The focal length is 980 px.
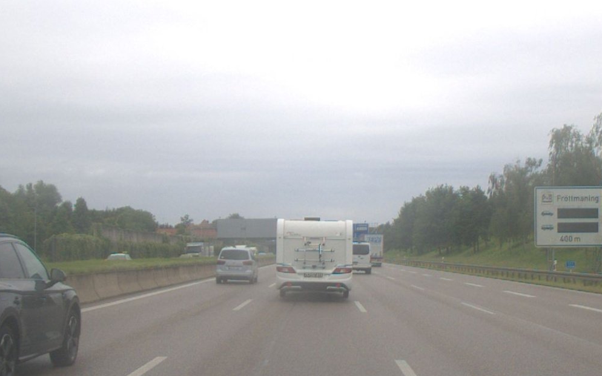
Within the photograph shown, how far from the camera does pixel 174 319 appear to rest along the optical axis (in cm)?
2195

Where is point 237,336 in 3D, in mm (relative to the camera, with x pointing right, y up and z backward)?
(-1163, -2587, -17784)

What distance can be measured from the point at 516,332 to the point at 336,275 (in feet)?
36.2

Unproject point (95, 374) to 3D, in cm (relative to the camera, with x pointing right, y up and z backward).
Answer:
(-255, -222, -1219)

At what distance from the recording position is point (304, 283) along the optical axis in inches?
1176

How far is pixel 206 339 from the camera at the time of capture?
16947 mm

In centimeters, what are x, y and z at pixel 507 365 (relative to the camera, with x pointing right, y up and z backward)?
(293, -239, -1362)

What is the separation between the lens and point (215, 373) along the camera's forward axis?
12.5 metres

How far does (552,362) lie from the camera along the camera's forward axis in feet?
45.6

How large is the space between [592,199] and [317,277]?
3578cm

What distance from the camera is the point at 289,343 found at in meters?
16.7

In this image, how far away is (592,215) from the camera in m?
60.9

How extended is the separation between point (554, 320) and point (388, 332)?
6.15 metres

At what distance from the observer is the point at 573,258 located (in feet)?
172

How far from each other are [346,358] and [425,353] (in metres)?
1.57

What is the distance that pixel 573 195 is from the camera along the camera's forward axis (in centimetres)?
6095
